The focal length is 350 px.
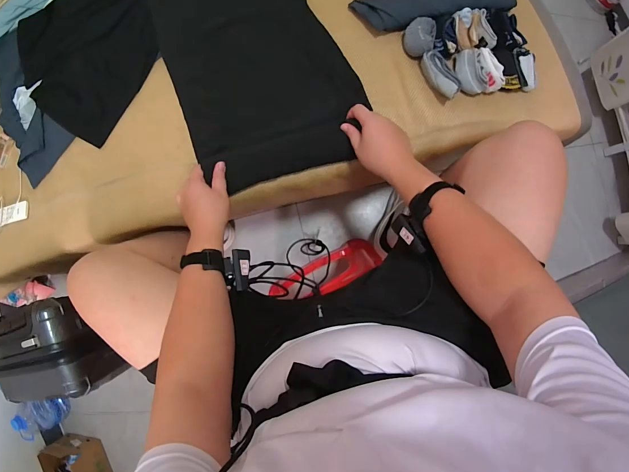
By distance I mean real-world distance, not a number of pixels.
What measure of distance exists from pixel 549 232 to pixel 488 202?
0.385 ft

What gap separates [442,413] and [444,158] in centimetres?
47.3

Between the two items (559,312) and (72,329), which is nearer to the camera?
(559,312)

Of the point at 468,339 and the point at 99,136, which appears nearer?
the point at 468,339

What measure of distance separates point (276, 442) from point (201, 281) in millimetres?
262

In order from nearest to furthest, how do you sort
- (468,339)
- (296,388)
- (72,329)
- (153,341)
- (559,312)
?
1. (559,312)
2. (296,388)
3. (468,339)
4. (153,341)
5. (72,329)

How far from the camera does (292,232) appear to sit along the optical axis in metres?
1.01

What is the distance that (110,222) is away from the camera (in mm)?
612

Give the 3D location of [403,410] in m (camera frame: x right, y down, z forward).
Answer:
(0.083, 0.156, 0.280)

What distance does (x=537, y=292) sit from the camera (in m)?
0.32

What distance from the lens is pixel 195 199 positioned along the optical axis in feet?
1.75

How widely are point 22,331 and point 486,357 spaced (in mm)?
831

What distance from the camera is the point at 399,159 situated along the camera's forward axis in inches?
18.84

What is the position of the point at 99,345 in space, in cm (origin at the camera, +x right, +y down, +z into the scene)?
(-43.2, 22.0, 57.8)

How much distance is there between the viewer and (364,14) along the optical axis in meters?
0.56

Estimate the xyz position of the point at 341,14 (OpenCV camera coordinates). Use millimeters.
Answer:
(61, -432, 578)

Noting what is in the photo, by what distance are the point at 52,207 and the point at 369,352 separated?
2.290ft

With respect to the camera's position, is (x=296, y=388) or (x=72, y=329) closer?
(x=296, y=388)

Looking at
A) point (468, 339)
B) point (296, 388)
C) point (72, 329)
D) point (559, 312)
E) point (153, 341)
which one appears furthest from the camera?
point (72, 329)

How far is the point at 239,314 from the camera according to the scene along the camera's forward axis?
0.49 m

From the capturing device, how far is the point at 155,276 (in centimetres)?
49.2

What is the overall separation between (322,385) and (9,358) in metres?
0.67

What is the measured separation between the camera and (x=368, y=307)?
0.49 metres
